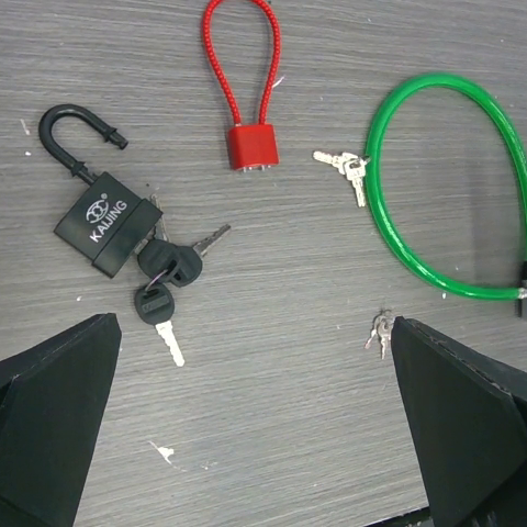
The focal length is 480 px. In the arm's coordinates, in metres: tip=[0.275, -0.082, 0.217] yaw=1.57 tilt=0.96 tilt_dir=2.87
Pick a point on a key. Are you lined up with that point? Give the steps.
Key: at (154, 302)
Spot straight below the gripper: (155, 301)
Offset right in the picture: about -0.001 m
Offset up in the picture: about 0.000 m
Picture right, in the arm's axes = (cos(yaw), sin(yaw)) = (cos(1.57), sin(1.57)) = (0.001, 1.000)
Picture up, in the arm's axes = (-sin(yaw), cos(yaw)) = (-1.000, 0.001)
Move = offset right * picture right + offset up * picture up = -0.001 * (0.001, 1.000) + 0.000 * (-1.000, 0.001) = (0.000, -0.001) m
New position = tip + move = (0.275, -0.082) + (0.000, -0.001) = (0.275, -0.083) m
Distance to move = sqrt(0.000^2 + (-0.001)^2) = 0.001 m
Lined up (within 0.02 m)? 0.001 < 0.02, so yes
